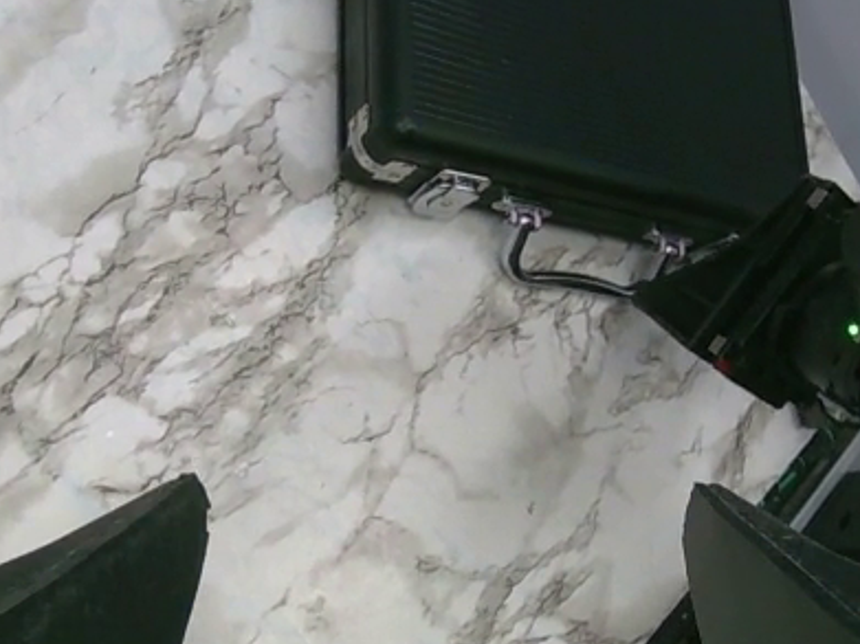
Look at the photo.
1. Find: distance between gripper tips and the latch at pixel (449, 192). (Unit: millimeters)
Approx. 299 millimetres
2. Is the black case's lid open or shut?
Shut
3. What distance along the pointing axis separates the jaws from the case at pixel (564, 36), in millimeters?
Approx. 352 millimetres
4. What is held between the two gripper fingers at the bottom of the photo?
Nothing
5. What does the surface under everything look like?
White marble with grey-brown veins
